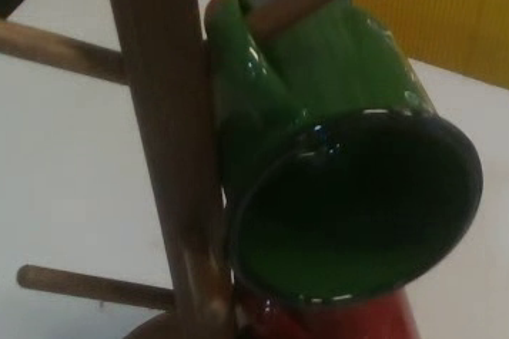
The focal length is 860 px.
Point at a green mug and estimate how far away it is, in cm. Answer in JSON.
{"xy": [352, 187], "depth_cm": 33.2}
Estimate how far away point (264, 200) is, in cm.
31.5
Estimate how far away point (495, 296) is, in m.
0.54
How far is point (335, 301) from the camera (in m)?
0.31
